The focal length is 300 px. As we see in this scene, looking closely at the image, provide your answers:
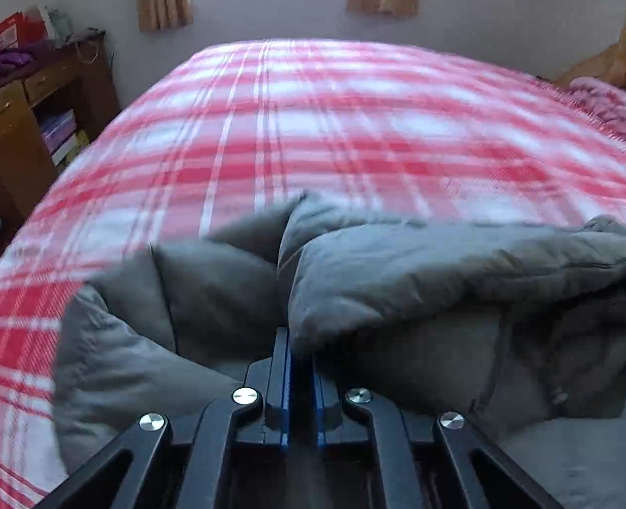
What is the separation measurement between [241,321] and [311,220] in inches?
2.29

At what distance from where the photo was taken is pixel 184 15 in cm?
117.1

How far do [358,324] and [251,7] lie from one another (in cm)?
186.3

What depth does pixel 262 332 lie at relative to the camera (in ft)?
0.422

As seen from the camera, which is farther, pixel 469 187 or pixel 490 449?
pixel 469 187

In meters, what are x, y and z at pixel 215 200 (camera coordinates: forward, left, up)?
(0.220, 0.073, 0.041)

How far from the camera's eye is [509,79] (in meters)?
0.700

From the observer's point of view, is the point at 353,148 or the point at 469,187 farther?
the point at 353,148

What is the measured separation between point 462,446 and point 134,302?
0.444 ft

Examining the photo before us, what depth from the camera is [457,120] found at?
1.169ft

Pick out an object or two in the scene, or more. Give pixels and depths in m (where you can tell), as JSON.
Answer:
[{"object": "pink blanket", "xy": [623, 124]}, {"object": "grey puffy jacket", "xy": [440, 272], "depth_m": 0.093}, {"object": "wooden desk", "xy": [12, 124]}]

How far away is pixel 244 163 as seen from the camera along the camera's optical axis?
0.256 m

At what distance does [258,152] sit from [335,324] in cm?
22.1

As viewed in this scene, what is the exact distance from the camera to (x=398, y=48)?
808mm

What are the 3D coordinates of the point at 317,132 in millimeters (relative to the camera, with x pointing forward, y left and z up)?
(301, -6, 128)

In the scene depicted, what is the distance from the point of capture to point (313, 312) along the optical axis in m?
0.099

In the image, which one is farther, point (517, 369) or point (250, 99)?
point (250, 99)

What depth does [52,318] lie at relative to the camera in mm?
143
